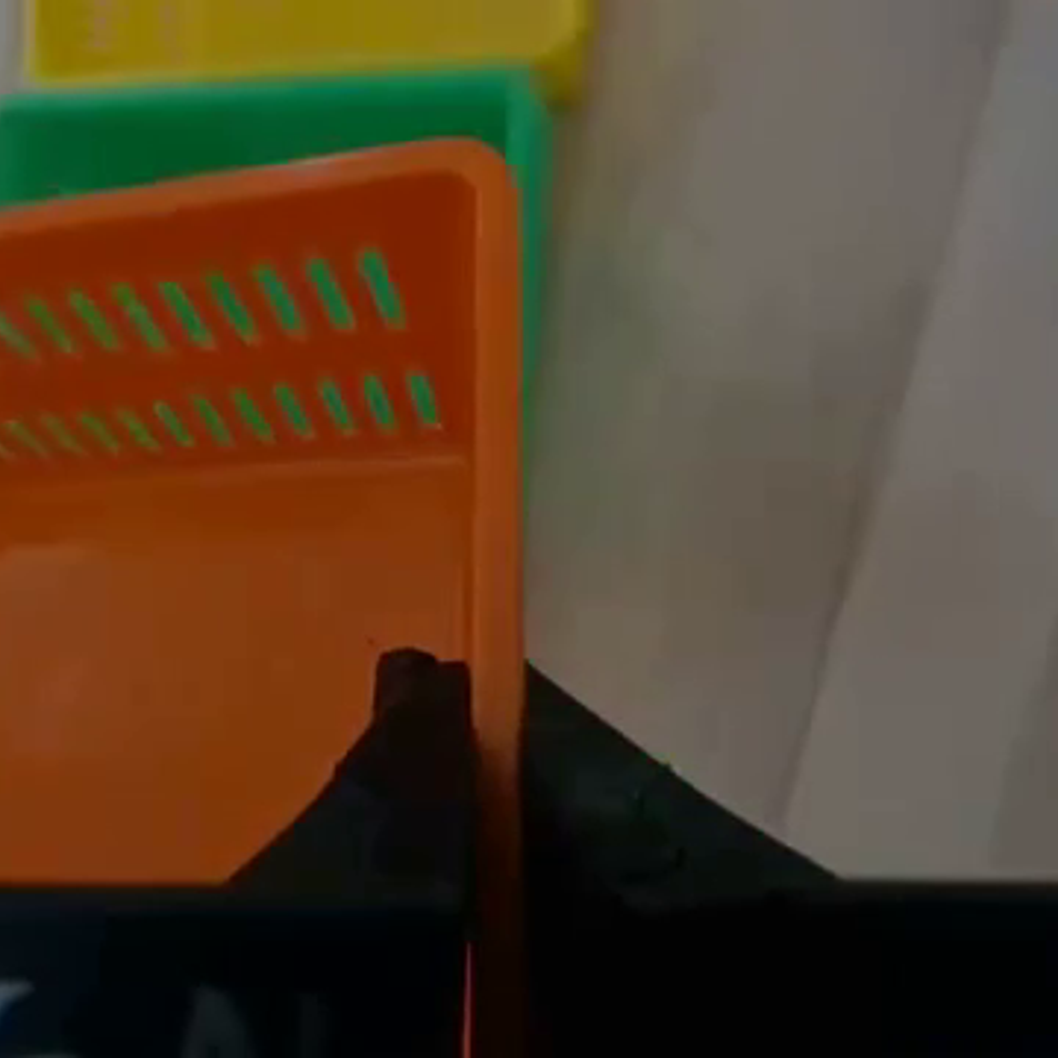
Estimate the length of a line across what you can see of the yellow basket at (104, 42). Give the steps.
Physical size ≈ 15.3 cm
Edge pixels: (27, 49), (580, 49)
Size in pixels = 580 − 27 = 553 px
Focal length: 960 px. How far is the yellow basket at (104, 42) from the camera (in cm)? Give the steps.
Depth = focal length × physical size / size in pixels = 960 × 15.3 / 553 = 26.6 cm
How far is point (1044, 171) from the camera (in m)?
0.23
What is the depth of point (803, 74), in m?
0.25
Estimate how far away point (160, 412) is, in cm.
16.1
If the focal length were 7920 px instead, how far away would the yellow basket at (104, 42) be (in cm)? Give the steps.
Depth = focal length × physical size / size in pixels = 7920 × 15.3 / 553 = 219.1 cm
